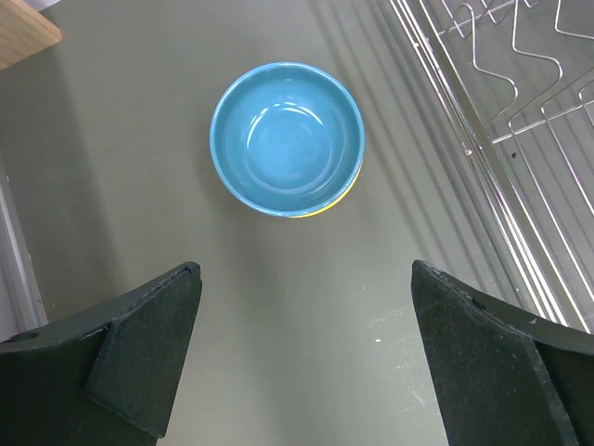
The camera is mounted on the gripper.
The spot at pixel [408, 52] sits 35 centimetres from the camera.
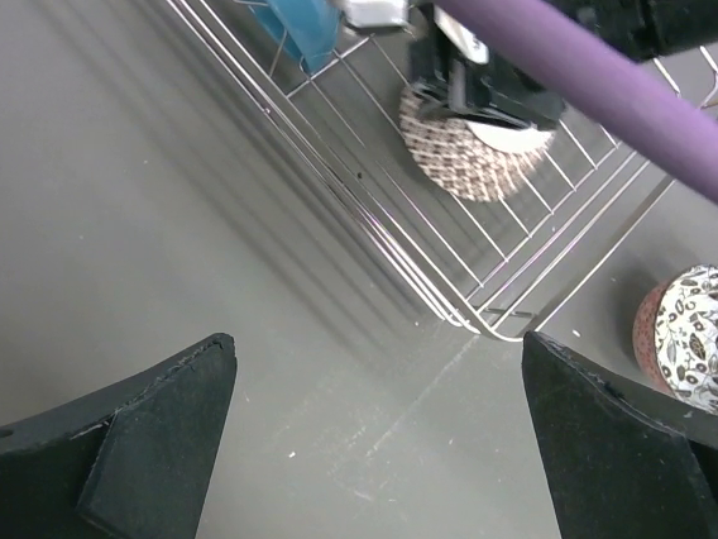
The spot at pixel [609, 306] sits 42 centimetres from the camera.
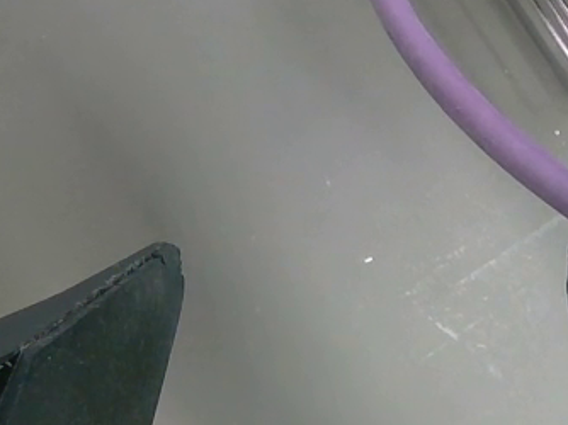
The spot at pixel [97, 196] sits 38 centimetres from the camera.
